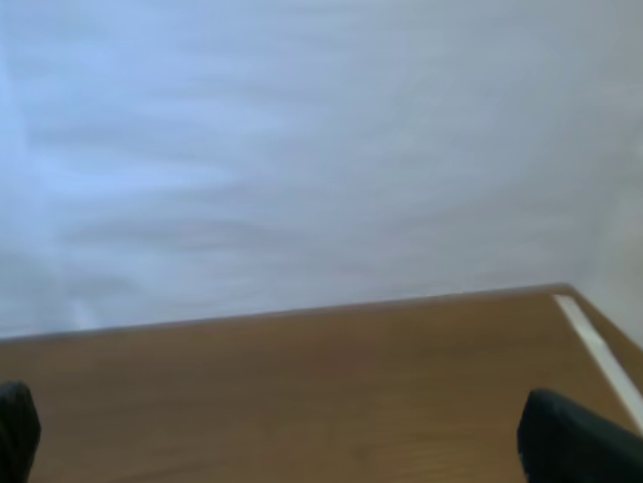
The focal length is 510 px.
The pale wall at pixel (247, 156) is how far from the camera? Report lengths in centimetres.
Its depth is about 65.7 centimetres.
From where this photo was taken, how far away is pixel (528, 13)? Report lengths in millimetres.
The depth is 642 millimetres.
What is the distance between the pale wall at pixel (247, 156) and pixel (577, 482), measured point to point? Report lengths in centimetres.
I get 60.8 centimetres.
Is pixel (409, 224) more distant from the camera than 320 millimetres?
Yes
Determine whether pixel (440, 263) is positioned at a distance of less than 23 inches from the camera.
No
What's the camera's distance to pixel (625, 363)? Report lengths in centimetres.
About 70.5 centimetres from the camera.
